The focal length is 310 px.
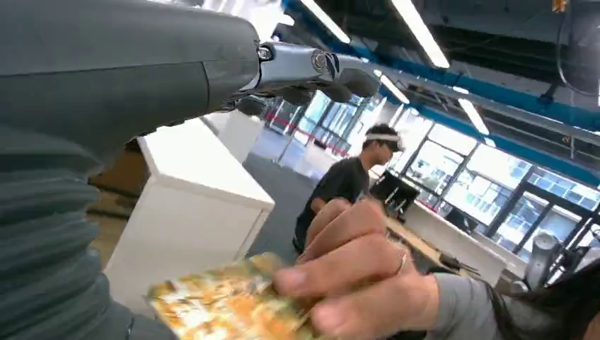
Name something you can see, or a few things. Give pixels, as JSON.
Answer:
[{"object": "card", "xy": [227, 305]}]

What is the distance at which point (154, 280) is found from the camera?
45.8 centimetres
